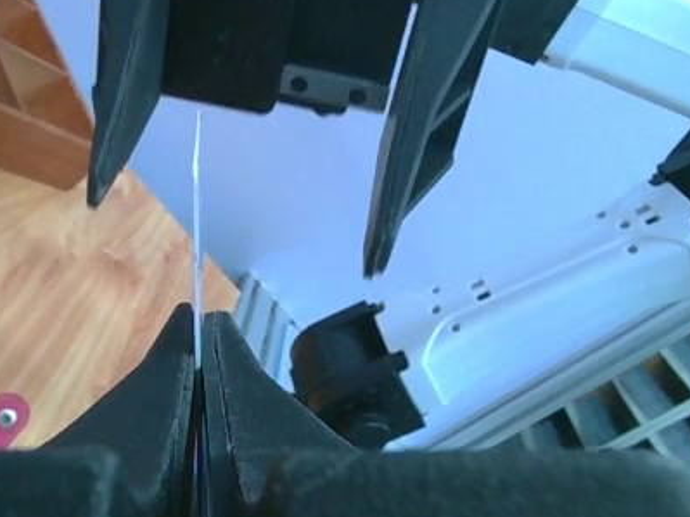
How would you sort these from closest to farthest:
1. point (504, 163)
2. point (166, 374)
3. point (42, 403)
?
point (166, 374) < point (42, 403) < point (504, 163)

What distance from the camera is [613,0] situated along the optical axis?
13.22 inches

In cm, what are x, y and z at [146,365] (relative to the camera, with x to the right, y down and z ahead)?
(-3.0, 1.6, 10.9)

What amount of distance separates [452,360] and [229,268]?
40.8 centimetres

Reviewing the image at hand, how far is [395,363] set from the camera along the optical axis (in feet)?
1.52

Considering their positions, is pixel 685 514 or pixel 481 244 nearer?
pixel 685 514

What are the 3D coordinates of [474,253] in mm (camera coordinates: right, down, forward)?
(129, -6, 812)

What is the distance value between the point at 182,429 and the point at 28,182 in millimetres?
499

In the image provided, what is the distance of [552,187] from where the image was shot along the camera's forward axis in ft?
2.57

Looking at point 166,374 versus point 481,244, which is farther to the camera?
point 481,244

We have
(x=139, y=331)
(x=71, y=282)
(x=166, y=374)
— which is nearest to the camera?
(x=166, y=374)

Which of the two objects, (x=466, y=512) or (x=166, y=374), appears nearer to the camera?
(x=466, y=512)

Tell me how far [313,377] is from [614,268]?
0.19 m

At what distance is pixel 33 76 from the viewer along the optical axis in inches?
21.77

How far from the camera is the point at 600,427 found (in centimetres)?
519.9

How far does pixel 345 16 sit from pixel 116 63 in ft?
0.28

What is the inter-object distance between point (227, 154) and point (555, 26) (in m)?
0.49

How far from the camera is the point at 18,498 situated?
0.102 ft

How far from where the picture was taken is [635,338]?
796mm

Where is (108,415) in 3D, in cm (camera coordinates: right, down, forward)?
(-2.9, 1.9, 8.8)

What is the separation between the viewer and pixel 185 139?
761 mm

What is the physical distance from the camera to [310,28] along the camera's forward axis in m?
0.24

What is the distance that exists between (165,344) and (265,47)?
0.14m
